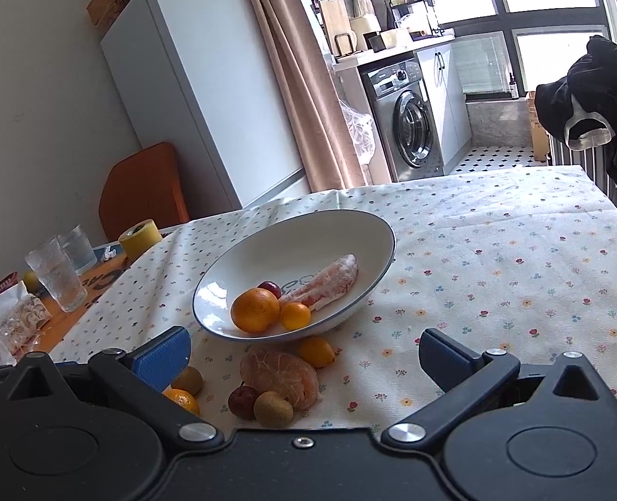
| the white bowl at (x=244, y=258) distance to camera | 16.2 inches |
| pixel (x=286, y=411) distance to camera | 8.8 inches |
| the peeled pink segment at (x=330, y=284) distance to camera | 12.5 inches |
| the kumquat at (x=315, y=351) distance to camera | 10.3 inches |
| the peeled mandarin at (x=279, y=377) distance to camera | 9.8 inches |
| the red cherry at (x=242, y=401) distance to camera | 9.4 inches |
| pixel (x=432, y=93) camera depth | 78.6 inches |
